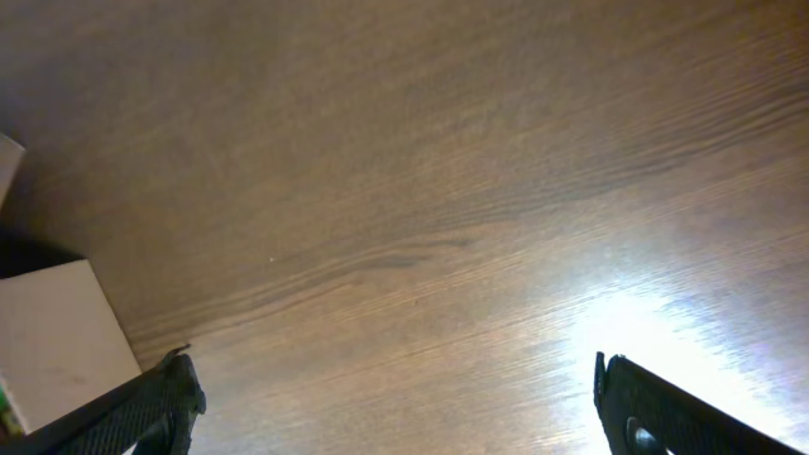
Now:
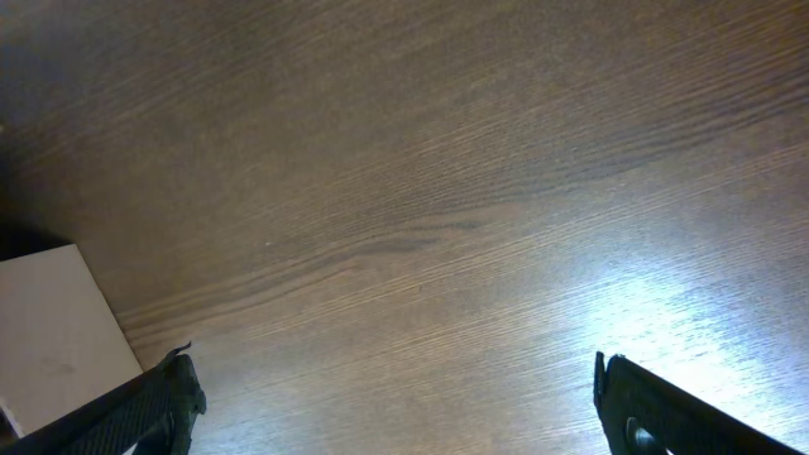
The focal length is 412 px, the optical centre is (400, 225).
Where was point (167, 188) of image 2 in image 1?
[177, 207]
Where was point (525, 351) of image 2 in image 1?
[515, 363]
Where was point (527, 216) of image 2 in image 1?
[516, 234]
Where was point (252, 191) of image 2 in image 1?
[258, 210]
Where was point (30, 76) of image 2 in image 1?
[53, 102]
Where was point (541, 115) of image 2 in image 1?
[528, 141]
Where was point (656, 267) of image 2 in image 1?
[637, 282]
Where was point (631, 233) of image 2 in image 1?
[612, 250]
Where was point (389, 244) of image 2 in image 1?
[387, 260]
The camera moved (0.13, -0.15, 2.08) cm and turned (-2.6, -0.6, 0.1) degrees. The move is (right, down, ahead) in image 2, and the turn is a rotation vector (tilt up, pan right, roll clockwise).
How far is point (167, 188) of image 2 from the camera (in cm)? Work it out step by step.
Match in image 1: (177, 207)
Lens distortion: small
Without the rotation = (177, 207) rotated by (2.6, 0.6, -0.1) degrees = (182, 189)
Parallax in x = 182 - 167 = 15 px
Pixels from centre = 182 - 400 = -218 px
Depth = (focal length * move right - pixels from centre * move ahead) / parallax = (412 * 0.13 - (-218) * 2.08) / 15 = (53.56 - (-453.44)) / 15 = 507 / 15 = 33.8 cm
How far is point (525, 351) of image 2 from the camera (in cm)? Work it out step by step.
Match in image 1: (515, 363)
Lens distortion: small
Without the rotation = (515, 363) rotated by (2.6, 0.6, -0.1) degrees = (518, 343)
Parallax in y = 343 - 351 = -8 px, too small to triangulate
Depth ≈ 32.3 cm
